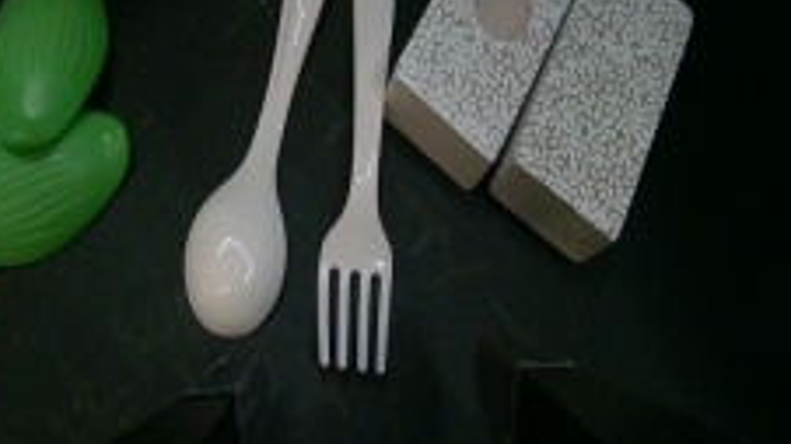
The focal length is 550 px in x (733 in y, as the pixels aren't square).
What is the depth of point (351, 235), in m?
0.18
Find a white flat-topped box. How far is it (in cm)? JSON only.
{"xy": [470, 64], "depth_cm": 17.6}
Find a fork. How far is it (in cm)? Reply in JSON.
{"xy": [358, 249], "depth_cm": 17.8}
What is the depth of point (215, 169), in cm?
18.6
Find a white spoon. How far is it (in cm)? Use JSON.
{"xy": [236, 256], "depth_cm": 16.9}
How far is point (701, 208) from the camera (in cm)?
20.0
